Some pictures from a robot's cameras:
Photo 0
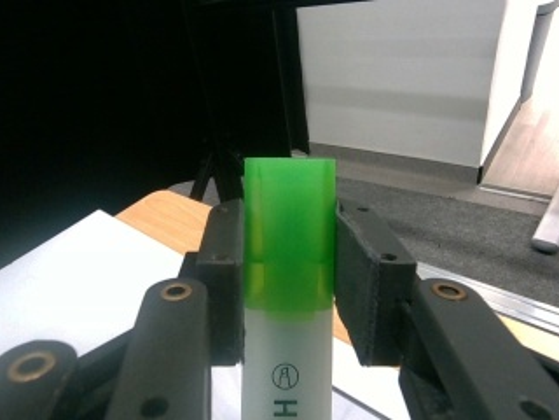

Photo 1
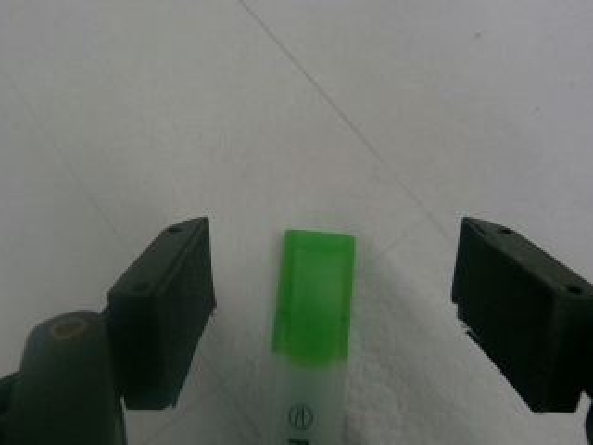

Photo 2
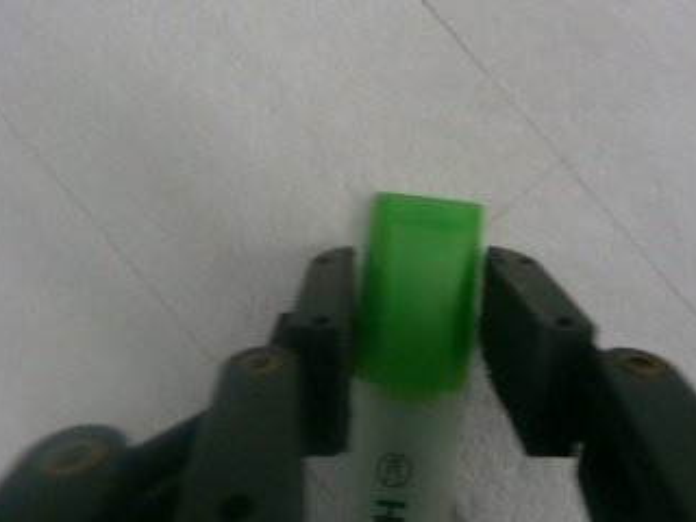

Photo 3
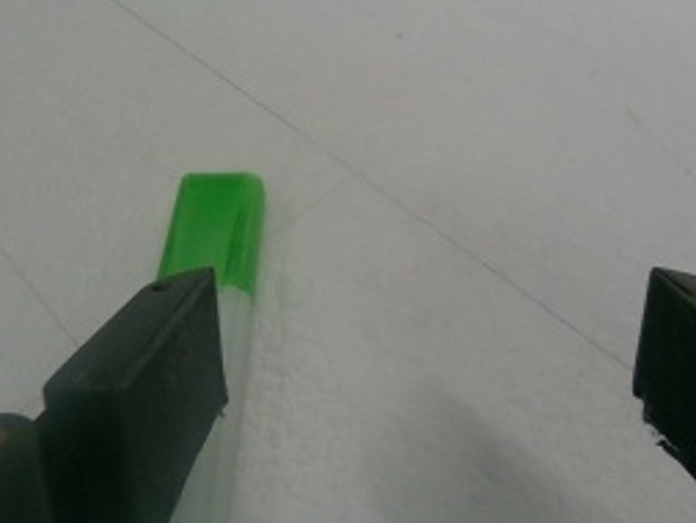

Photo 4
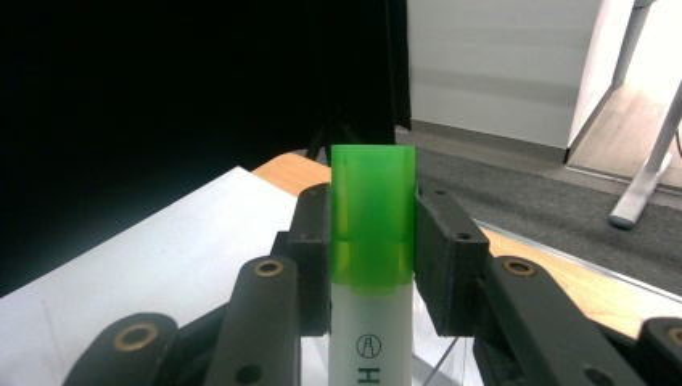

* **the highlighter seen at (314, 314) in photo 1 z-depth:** 0.13 m
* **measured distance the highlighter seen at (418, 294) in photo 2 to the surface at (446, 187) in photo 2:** 0.04 m
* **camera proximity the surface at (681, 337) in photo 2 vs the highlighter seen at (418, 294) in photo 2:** the highlighter seen at (418, 294) in photo 2
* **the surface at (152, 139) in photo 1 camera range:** 0.15 m
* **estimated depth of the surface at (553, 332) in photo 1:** 0.07 m
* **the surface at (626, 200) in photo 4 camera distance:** 1.21 m
